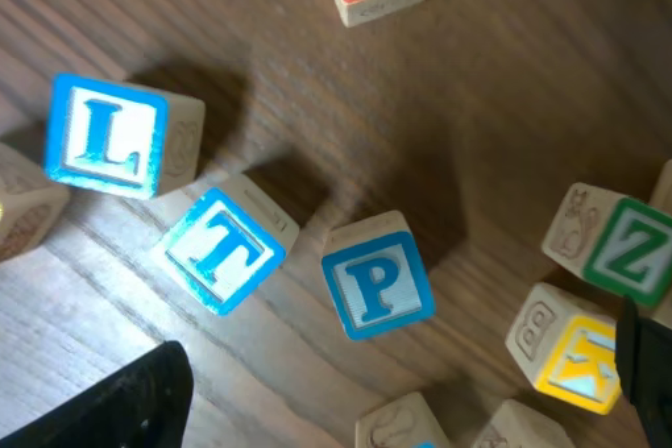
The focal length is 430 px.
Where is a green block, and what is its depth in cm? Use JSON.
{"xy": [635, 261], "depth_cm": 13.7}
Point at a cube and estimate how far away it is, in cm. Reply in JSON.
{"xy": [374, 272], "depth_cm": 13.1}
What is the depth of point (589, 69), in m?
0.15
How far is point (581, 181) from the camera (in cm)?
16.2
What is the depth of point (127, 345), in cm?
16.2
